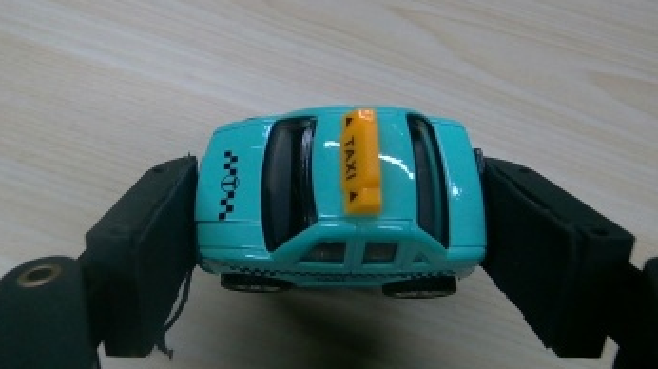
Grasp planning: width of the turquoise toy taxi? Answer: 1.3 inches
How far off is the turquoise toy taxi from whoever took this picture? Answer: 2.7 inches
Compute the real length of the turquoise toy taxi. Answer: 2.1 inches
